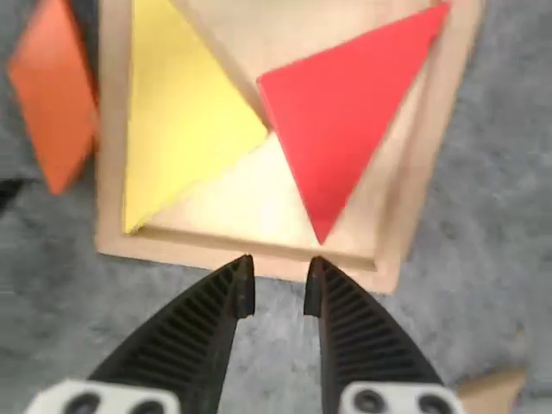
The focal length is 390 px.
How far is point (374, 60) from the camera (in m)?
0.14
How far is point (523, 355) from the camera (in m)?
0.18
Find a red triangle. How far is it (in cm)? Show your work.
Location: (345, 112)
Edges: (283, 66), (388, 125)
Size in pixels = √((388 − 283)² + (125 − 66)²) = 120 px
Physical size ≈ 4.4 cm
Depth = focal length × physical size / size in pixels = 390 × 4.4 / 120 = 14.3 cm
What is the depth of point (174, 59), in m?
0.13
